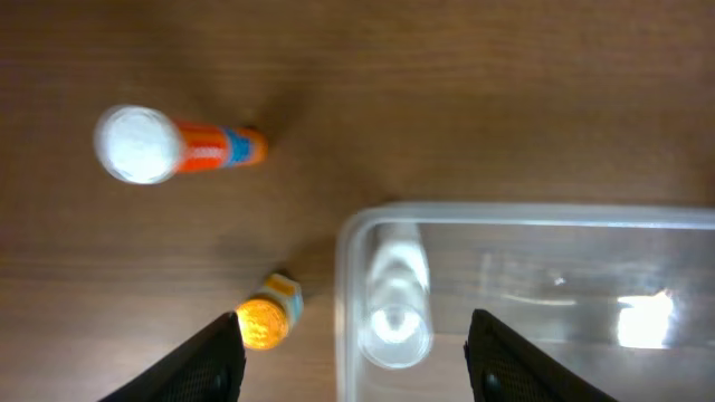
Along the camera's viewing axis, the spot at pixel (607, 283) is 283 mm out.
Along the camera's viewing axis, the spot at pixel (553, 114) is 270 mm out.
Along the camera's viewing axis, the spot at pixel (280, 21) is 279 mm out.
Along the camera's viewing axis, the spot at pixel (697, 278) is 276 mm out.
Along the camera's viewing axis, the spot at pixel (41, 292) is 333 mm out.
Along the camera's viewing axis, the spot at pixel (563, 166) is 275 mm out.
